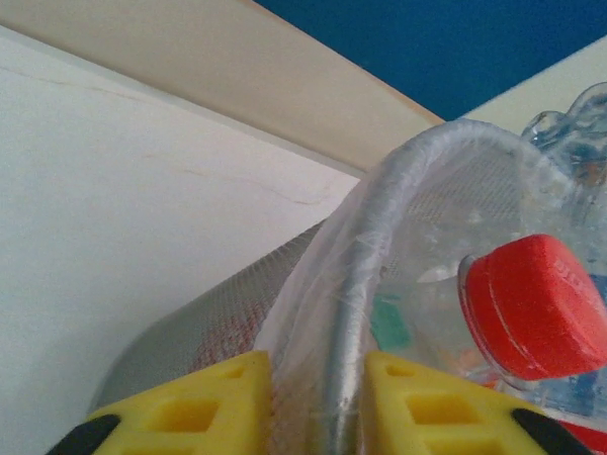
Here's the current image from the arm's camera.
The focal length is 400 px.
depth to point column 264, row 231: 16.8 inches
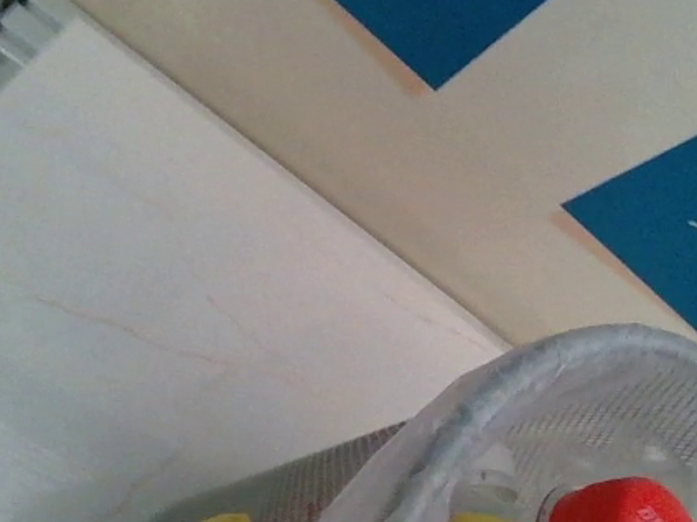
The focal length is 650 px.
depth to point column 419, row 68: 16.5 inches
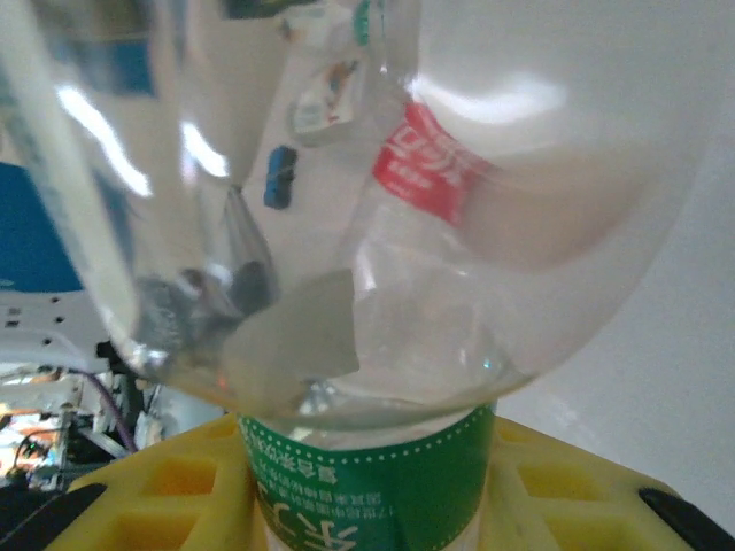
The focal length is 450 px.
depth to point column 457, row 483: 2.5 inches
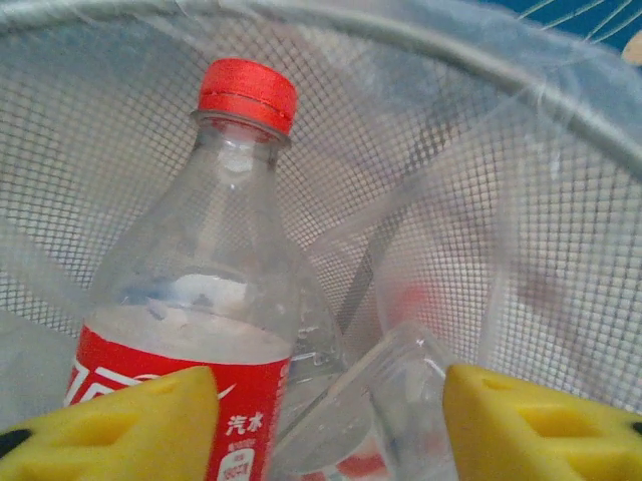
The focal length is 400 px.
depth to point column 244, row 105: 4.3 inches
